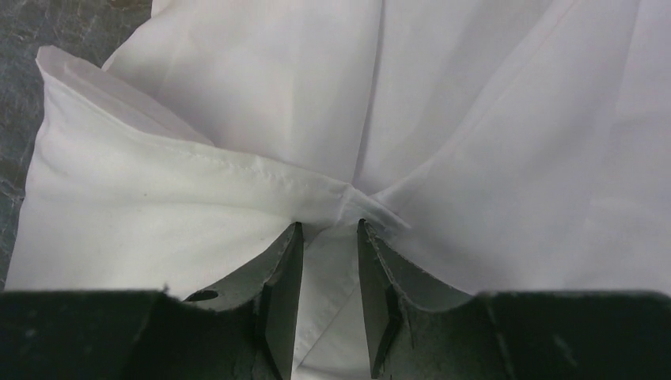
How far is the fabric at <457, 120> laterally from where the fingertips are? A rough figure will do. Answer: right by 5 centimetres
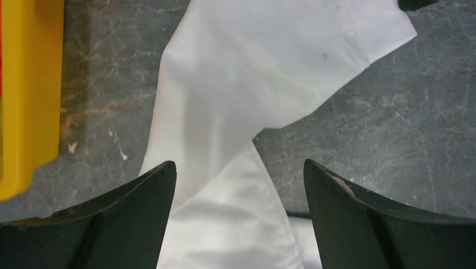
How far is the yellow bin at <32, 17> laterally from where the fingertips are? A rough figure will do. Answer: left by 14 centimetres
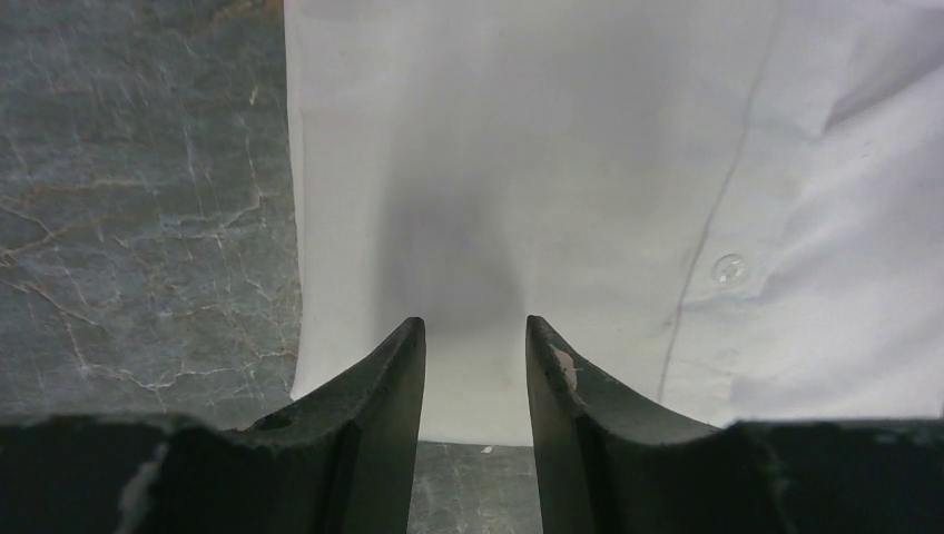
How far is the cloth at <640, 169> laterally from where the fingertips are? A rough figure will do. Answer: right by 6 centimetres
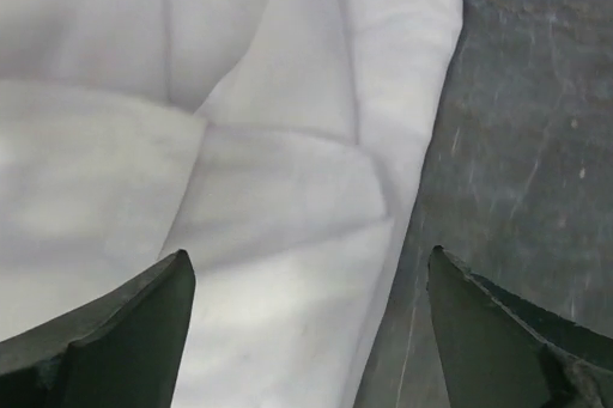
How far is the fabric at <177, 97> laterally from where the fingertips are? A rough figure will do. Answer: left by 7 centimetres
